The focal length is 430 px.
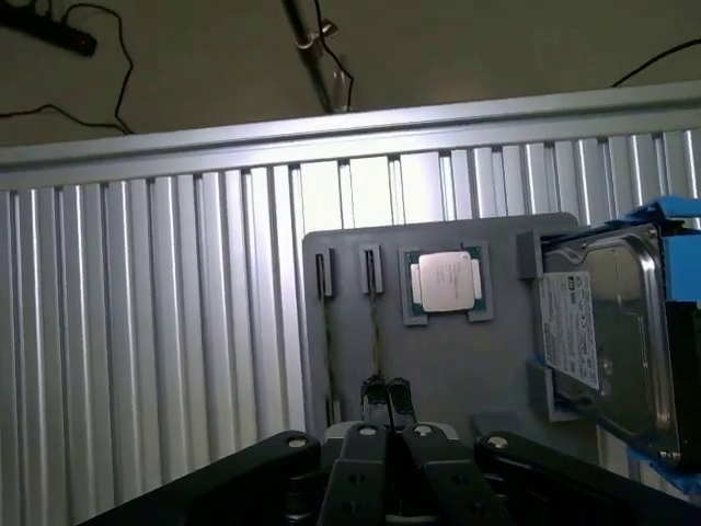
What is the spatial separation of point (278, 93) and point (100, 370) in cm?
104.6

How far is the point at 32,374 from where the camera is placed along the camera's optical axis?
0.348 meters

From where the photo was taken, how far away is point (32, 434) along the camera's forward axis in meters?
0.346

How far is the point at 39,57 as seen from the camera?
1.283 metres

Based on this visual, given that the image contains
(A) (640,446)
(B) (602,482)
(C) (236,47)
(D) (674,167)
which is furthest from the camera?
(C) (236,47)

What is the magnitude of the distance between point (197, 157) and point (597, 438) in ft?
1.226

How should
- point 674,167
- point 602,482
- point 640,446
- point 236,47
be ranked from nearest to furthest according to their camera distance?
point 602,482 < point 640,446 < point 674,167 < point 236,47

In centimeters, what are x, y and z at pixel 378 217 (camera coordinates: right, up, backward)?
(2.2, 3.9, -33.5)

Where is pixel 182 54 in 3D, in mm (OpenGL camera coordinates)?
(-489, 625, -1249)

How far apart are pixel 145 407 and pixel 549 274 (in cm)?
31.5

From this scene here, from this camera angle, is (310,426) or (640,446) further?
(310,426)

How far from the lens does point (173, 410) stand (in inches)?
13.31

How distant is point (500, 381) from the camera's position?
314mm

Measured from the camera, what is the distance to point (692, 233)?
0.553ft

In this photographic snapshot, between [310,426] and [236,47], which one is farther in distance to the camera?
[236,47]

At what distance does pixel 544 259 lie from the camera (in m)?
0.282

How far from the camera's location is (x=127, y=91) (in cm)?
125.5

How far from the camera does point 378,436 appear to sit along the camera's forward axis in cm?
10.2

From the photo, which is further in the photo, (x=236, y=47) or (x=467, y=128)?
(x=236, y=47)

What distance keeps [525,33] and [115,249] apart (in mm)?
1221

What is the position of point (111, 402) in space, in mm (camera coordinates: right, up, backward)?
(-191, -108, -342)

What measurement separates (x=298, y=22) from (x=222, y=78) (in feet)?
2.820

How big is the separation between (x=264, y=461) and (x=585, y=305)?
0.645 ft
